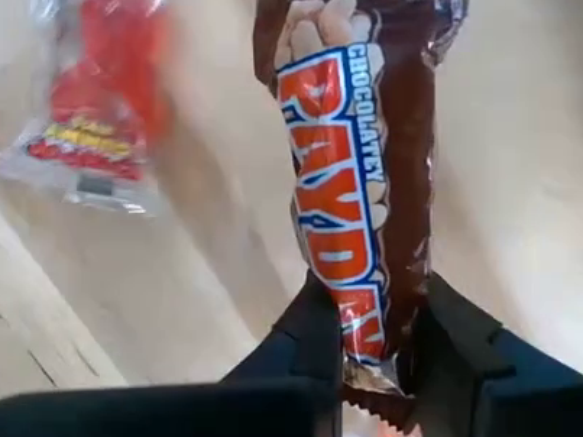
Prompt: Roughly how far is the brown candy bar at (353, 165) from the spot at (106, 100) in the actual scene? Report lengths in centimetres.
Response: 9.2

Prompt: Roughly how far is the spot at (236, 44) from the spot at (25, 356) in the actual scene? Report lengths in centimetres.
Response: 12.0

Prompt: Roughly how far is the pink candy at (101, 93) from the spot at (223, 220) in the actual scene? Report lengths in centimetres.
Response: 4.8

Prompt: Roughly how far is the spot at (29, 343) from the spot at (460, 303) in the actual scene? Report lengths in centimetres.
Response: 13.8

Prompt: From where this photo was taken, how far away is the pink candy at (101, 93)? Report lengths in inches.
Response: 5.2

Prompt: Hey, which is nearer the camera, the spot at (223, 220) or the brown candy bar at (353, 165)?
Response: brown candy bar at (353, 165)

